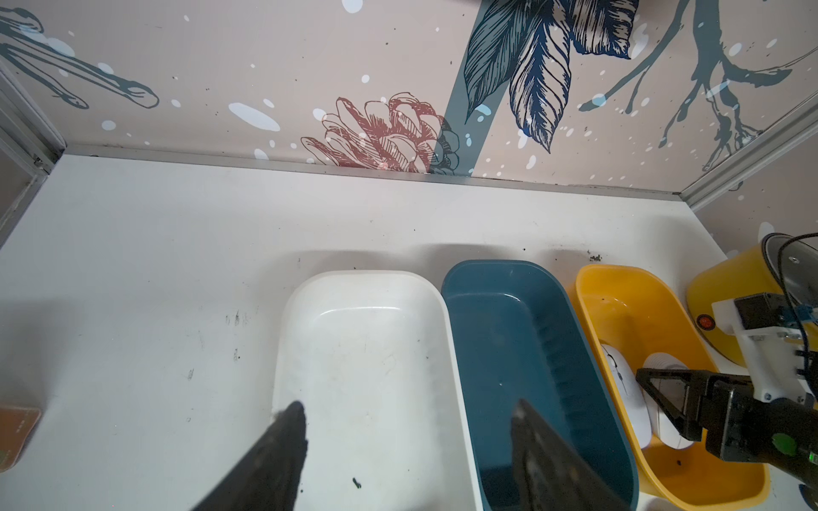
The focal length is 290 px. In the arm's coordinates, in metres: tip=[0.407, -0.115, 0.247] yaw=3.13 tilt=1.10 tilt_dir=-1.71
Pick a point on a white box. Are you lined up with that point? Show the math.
White box: pixel (362, 336)
Where the gripper would land if lowered straight down: (351, 447)
Offset right in the image: about 0.002 m
Offset up in the image: about 0.101 m
Image right, in the arm's axes = (cos(yaw), sin(yaw)) = (cos(3.13), sin(3.13)) = (-1.000, 0.012)
Image up, in the arm's axes = (-sin(yaw), cos(yaw)) = (-0.012, -1.000)
Move = offset right * image right + offset up * image up = 0.002 * (-1.000, 0.012) + 0.101 * (-0.012, -1.000) = (-0.003, -0.101) m
New position = tip + move = (0.407, -0.115) + (-0.003, -0.101) = (0.404, -0.216) m
Length of the move = sqrt((-0.003)^2 + (-0.101)^2) = 0.101 m
Lined up (within 0.02 m)? 0.101 >= 0.02, so no
